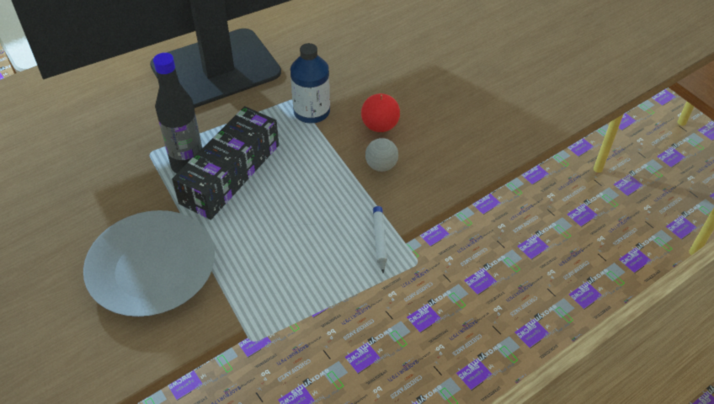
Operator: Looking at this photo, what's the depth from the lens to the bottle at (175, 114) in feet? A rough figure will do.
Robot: 4 feet
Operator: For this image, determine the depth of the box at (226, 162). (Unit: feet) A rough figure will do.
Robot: 4 feet
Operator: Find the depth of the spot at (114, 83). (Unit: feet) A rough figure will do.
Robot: 5 feet
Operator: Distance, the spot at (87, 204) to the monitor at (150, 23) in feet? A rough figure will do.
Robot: 1 foot
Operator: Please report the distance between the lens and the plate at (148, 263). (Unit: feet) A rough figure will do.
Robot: 4 feet
